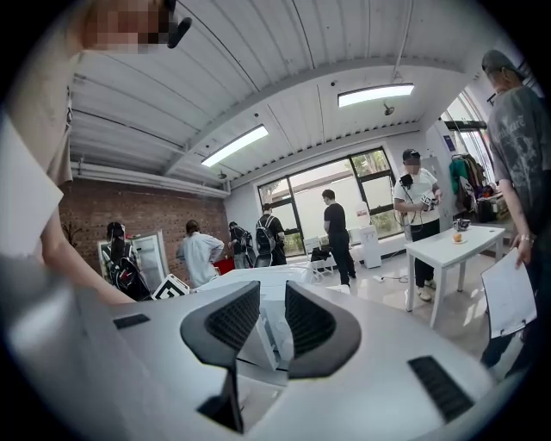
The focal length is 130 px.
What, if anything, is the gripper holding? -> The gripper does not appear to be holding anything.
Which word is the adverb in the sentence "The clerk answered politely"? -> Politely
What depth does the camera see the spot at (274, 333) at, in m? -> Close to 0.30 m.
Determine whether pixel (162, 198) is positioned at a distance of less than 5 m from the camera. (yes/no) -> yes
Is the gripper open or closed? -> It is open.
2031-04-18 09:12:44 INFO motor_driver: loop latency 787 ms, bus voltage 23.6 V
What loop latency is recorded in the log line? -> 787 ms
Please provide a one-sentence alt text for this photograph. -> A fisheye view past a gripper's black jaws shows several people standing in a bright room with a brick wall and large windows.
